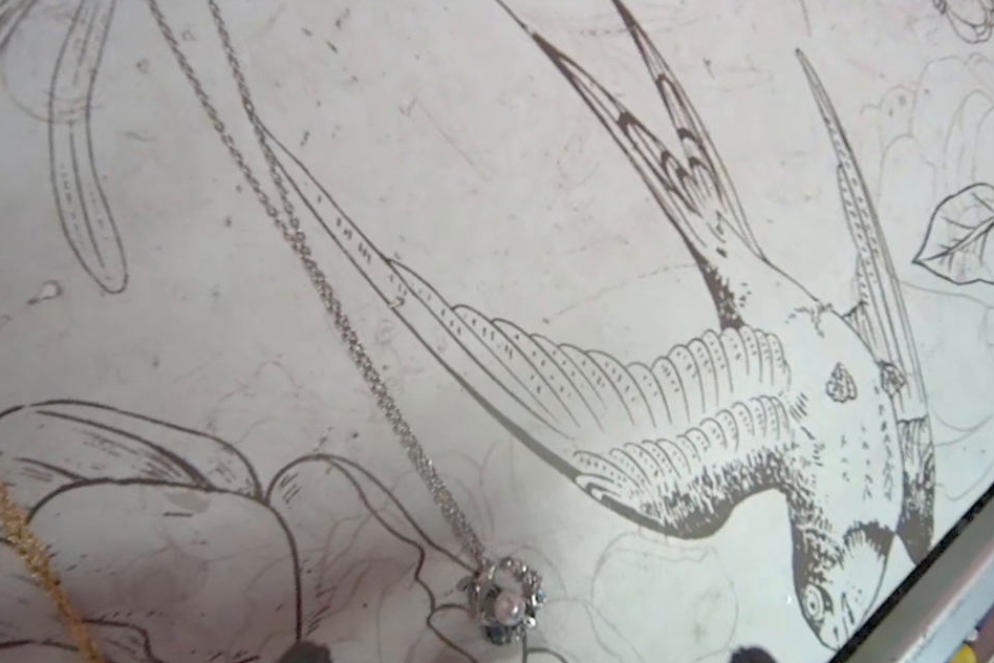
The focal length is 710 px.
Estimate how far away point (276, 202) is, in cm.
13.3
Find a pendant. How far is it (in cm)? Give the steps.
Position in the image: (508, 595)
Opposite edges: (489, 566), (526, 632)
Span in the image = √((526 − 489)² + (632 − 566)²) = 76 px
Real span ≈ 1.4 cm
Depth = focal length × real span ÷ span in the image = 710 × 1.4 ÷ 76 = 13.1 cm
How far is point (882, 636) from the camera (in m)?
0.160
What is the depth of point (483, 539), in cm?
13.6
